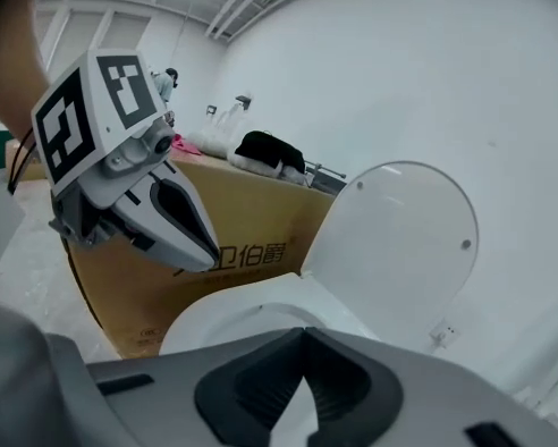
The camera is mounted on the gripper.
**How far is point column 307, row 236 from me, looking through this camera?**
approx. 621 millimetres

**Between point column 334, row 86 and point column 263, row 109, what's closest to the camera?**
point column 334, row 86

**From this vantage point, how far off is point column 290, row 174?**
approx. 565 millimetres

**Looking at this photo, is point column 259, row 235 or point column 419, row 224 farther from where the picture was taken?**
point column 259, row 235

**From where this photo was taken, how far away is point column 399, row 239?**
approx. 315 millimetres

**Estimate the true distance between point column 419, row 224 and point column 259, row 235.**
approx. 403 millimetres

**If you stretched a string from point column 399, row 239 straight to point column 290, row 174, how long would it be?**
approx. 388 millimetres

